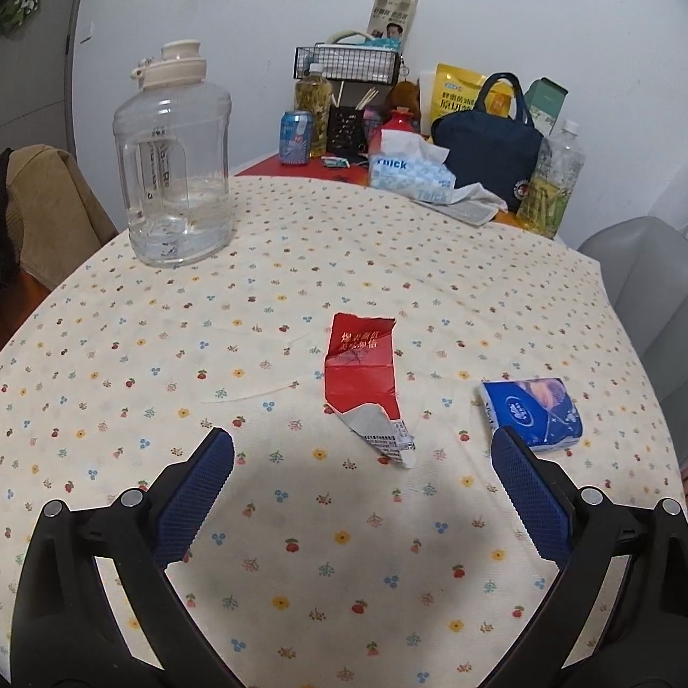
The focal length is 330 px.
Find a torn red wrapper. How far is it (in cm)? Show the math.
Position in the image: (363, 373)
Opposite edges: (352, 314), (373, 447)
Size in the image = √((373 − 352)² + (447 − 314)²) = 135 px
True size ≈ 8.3 cm
Depth = focal length × true size ÷ size in the image = 330 × 8.3 ÷ 135 = 20.3 cm
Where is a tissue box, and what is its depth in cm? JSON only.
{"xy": [410, 174], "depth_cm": 46.9}
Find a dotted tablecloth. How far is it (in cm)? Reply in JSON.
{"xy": [308, 554], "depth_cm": 13.4}
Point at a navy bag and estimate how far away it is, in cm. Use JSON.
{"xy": [488, 143], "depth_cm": 50.0}
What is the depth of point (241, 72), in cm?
70.6
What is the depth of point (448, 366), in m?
0.24
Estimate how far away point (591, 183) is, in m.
0.75
